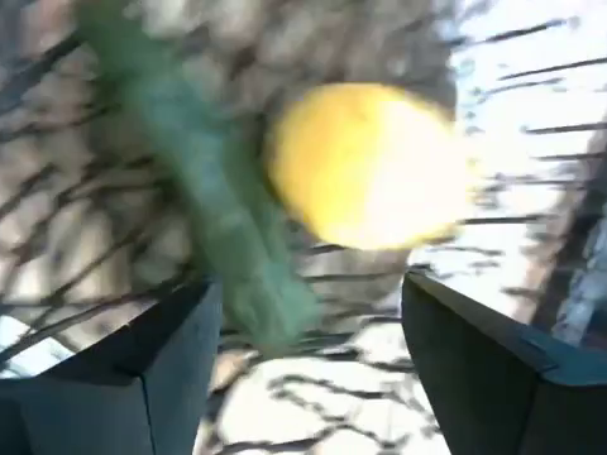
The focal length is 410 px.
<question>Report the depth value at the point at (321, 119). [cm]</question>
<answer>14.5</answer>
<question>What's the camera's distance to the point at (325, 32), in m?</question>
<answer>0.188</answer>
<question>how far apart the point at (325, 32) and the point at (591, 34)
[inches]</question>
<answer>8.6</answer>
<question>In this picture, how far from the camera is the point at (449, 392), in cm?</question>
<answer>8.3</answer>
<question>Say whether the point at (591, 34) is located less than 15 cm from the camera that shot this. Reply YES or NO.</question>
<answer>NO.</answer>
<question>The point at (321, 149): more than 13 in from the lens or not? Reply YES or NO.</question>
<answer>NO.</answer>
